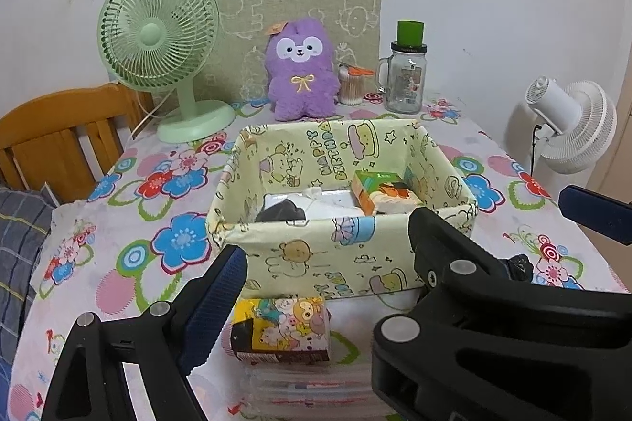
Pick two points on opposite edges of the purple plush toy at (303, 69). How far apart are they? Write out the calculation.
True size: about 12.4 cm
Opposite edges: (268, 73), (331, 66)
Size in the image = sqrt((331 - 268)^2 + (73 - 66)^2) = 63 px
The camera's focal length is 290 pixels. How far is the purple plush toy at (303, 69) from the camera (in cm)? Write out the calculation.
Distance from the camera = focal length * true size / size in the image = 290 * 12.4 / 63 = 57.1 cm
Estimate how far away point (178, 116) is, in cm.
52.5
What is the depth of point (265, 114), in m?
0.58
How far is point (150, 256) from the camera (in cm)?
26.2
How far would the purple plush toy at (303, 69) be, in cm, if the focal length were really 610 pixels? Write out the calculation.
Distance from the camera = focal length * true size / size in the image = 610 * 12.4 / 63 = 120.1 cm
